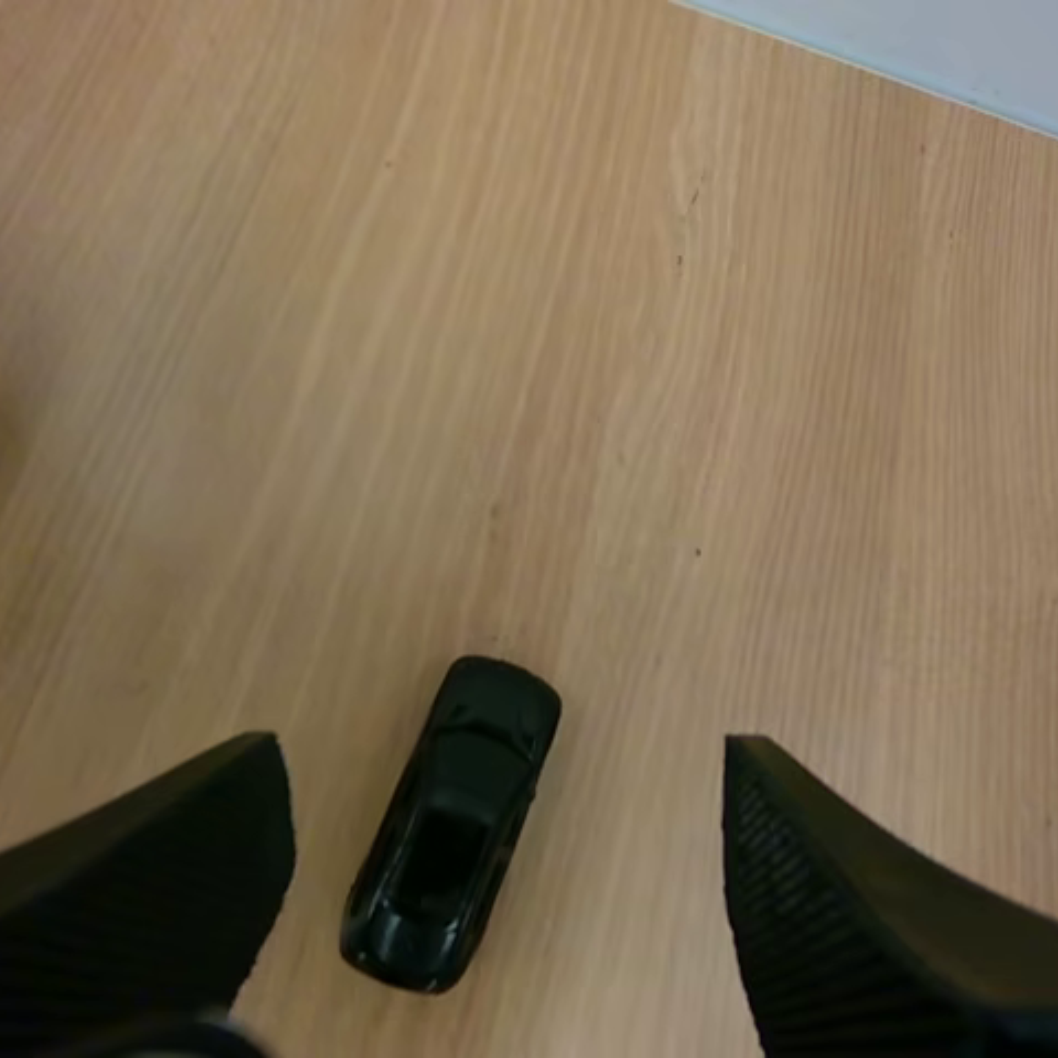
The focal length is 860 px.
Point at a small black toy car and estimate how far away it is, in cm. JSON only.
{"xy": [424, 893], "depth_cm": 16.7}
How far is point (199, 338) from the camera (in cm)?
21.0
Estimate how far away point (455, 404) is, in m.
0.22
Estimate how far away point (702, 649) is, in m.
0.21
